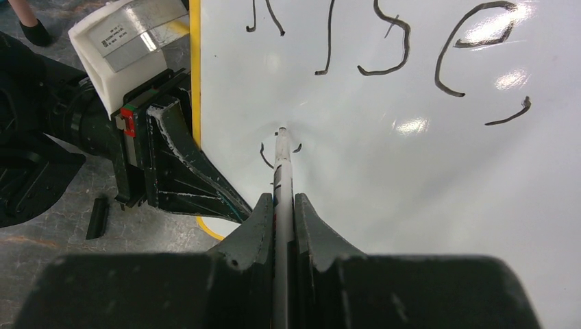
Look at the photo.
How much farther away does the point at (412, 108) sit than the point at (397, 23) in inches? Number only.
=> 0.9
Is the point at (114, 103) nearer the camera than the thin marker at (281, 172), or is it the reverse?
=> thin marker at (281, 172)
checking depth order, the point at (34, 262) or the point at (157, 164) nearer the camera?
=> point at (157, 164)
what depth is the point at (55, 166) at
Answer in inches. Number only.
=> 9.0
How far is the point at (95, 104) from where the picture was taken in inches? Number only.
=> 8.1
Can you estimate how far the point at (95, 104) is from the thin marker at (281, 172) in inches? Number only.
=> 5.9
